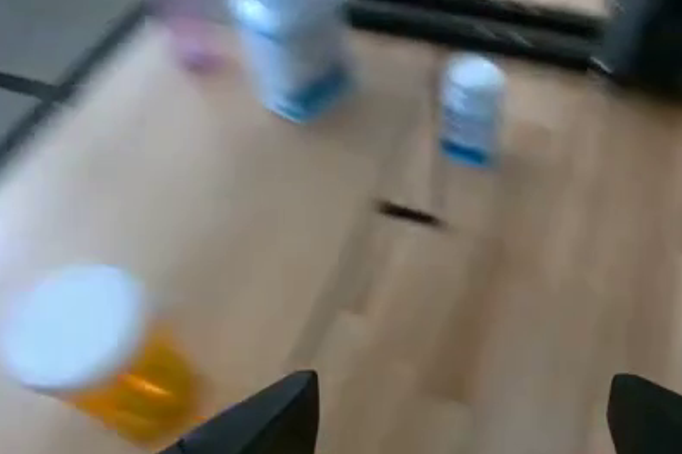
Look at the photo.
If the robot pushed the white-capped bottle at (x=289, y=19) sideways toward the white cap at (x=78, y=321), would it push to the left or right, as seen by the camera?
left
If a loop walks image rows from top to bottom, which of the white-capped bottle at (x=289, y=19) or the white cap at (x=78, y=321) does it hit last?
the white cap
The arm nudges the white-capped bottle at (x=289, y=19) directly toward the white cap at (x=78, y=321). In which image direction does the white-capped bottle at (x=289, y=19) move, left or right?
left
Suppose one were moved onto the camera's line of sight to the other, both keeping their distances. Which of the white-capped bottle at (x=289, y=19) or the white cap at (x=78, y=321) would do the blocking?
the white cap
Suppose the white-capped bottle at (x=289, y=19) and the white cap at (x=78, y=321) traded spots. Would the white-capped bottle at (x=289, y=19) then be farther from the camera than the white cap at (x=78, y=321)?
no
